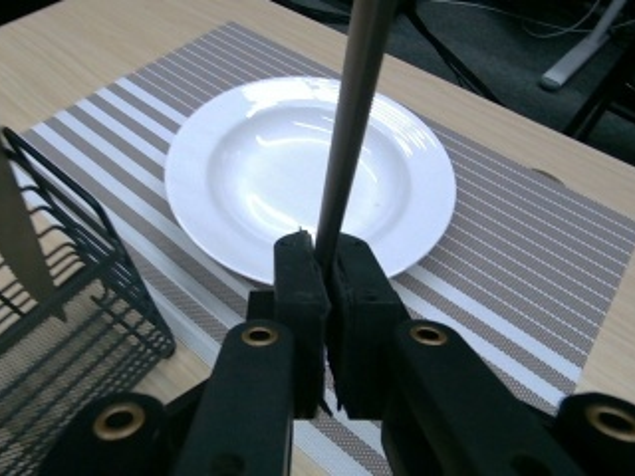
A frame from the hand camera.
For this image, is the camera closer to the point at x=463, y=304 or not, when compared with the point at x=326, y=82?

yes

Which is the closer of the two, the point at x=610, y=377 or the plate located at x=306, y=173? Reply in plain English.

That would be the point at x=610, y=377.

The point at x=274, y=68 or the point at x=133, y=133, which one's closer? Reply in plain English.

That would be the point at x=133, y=133.

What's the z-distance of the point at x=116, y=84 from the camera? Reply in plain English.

Roughly 405mm.

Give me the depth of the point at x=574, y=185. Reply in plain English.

The camera is 384mm from the point at x=574, y=185.

